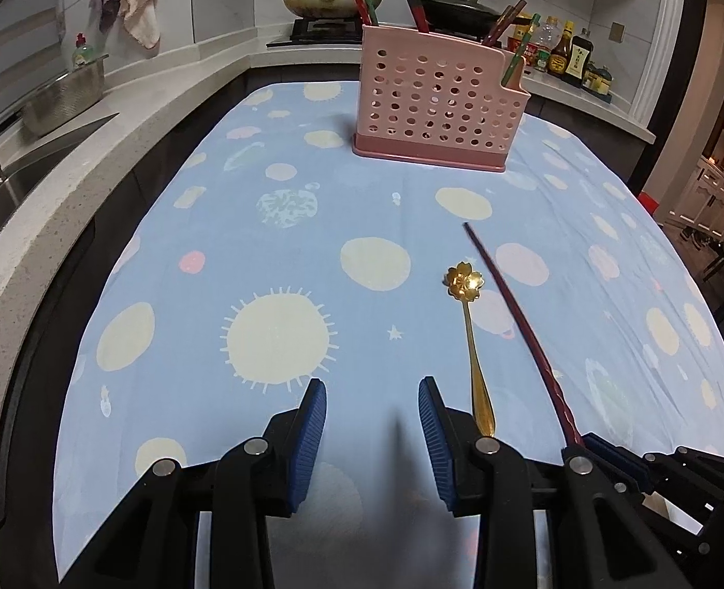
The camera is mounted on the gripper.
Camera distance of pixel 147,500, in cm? 5.3 cm
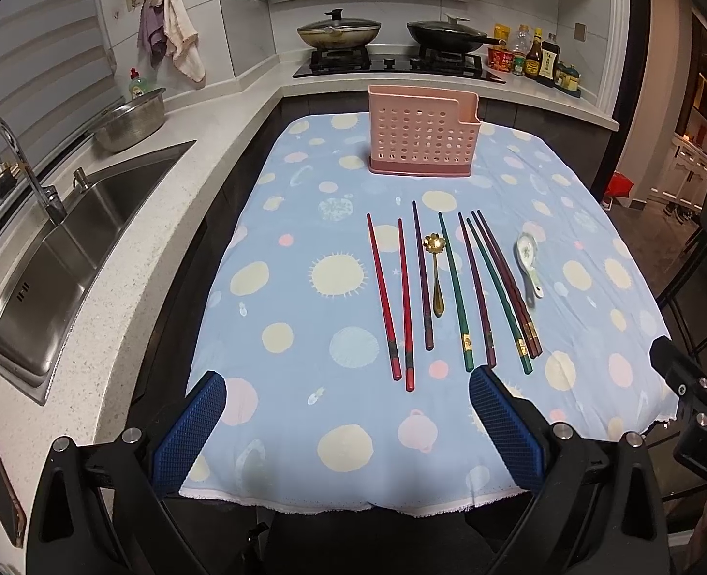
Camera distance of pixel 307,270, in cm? 35.5 cm
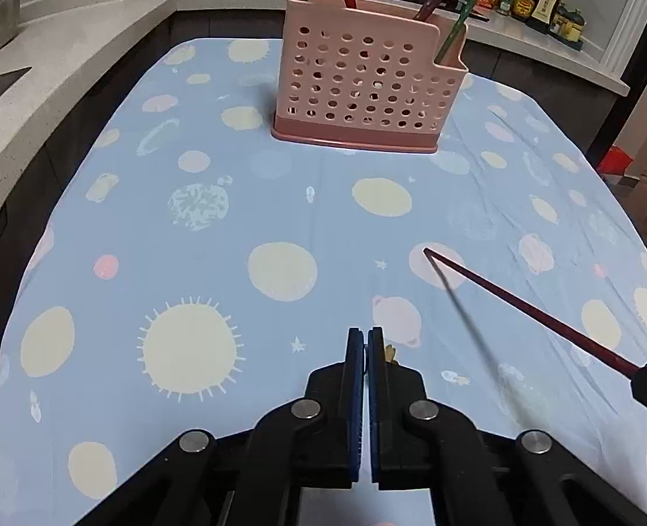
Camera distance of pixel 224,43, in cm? 47.5 cm
